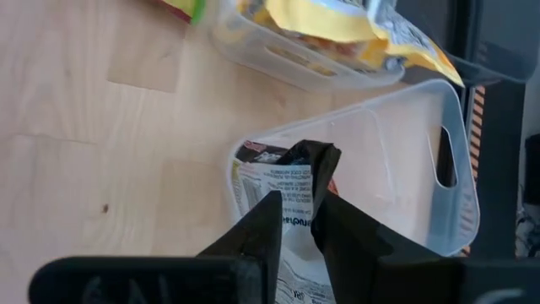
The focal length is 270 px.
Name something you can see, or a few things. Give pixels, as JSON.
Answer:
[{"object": "clear tub", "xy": [405, 170]}]

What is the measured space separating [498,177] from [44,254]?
215.6 cm

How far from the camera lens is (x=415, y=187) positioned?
1.005 ft

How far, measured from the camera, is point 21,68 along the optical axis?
0.173 m

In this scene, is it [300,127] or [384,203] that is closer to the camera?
[300,127]

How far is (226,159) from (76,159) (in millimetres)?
104

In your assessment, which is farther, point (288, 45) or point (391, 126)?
point (391, 126)

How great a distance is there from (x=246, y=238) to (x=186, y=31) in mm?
194

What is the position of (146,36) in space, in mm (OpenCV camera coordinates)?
(-91, -87, 200)

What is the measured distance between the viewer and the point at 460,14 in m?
0.311

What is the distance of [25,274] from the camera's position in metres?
0.176

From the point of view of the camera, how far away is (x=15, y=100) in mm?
172

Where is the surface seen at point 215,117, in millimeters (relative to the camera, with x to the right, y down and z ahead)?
(-44, -30, 220)

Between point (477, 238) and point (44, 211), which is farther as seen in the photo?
point (477, 238)

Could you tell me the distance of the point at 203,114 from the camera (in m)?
0.217

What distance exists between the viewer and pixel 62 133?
182mm

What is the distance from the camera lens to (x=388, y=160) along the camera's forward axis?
29.2 centimetres

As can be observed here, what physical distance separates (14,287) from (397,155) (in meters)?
0.336
